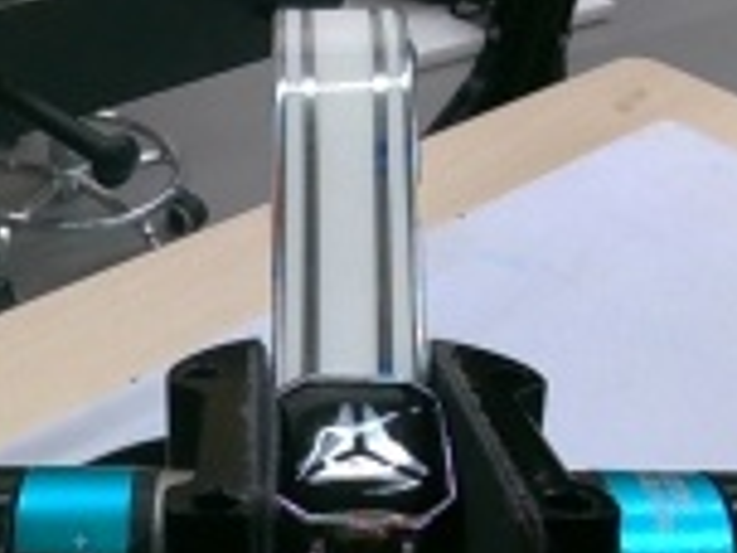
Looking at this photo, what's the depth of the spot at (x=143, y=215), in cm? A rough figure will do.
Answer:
156
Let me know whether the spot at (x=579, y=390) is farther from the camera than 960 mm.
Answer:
No
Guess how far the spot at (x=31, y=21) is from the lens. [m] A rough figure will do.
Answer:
0.19
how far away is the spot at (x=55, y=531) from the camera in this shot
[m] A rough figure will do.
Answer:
0.08
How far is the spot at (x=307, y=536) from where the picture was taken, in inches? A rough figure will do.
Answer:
4
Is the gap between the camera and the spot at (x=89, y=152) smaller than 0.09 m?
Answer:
No
